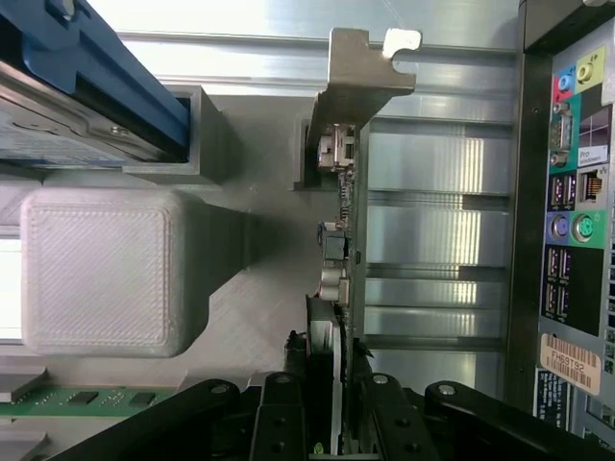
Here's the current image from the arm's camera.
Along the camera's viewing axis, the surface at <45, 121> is 103 millimetres out.
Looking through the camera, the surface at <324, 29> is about 204 millimetres away.
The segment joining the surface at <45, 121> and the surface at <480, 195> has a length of 199 millimetres.
